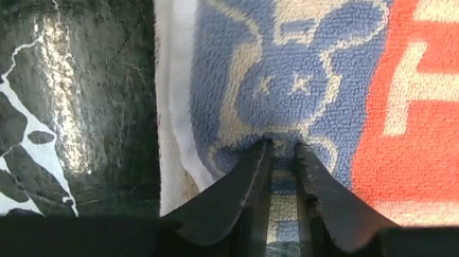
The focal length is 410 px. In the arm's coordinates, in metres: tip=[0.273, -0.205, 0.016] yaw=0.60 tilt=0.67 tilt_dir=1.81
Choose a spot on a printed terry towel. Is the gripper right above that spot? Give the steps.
Printed terry towel: at (409, 19)
Going straight down, the gripper lands at: (280, 156)
Gap right in the image ≈ 0.042 m
Gap up in the image ≈ 0.050 m
Image right, in the arm's axes = (cos(yaw), sin(yaw)) = (cos(0.60), sin(0.60)) = (0.825, 0.565)
Image up, in the arm's axes = (-sin(yaw), cos(yaw)) = (-0.565, 0.825)
Move = gap right × image right + gap up × image up = 0.042 × (0.825, 0.565) + 0.050 × (-0.565, 0.825) = (0.006, 0.065) m
Goal = tip + move = (0.273, -0.205) + (0.006, 0.065) = (0.279, -0.140) m
Length of the move = √(0.006² + 0.065²) = 0.065 m
Lined up (within 0.02 m)? 0.065 ≥ 0.02, so no
